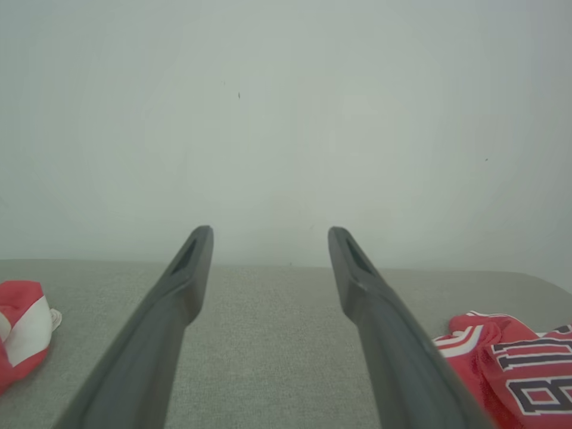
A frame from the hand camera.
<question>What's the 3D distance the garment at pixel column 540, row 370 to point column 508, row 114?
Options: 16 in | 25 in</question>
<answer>25 in</answer>
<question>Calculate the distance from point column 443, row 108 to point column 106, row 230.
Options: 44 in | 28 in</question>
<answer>28 in</answer>
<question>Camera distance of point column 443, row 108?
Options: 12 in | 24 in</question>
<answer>24 in</answer>
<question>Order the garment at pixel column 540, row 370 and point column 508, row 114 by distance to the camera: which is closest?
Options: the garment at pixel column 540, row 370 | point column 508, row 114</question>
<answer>the garment at pixel column 540, row 370</answer>
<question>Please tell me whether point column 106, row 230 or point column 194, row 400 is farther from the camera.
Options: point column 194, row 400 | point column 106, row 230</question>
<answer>point column 106, row 230</answer>
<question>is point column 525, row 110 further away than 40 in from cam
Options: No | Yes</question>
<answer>No</answer>
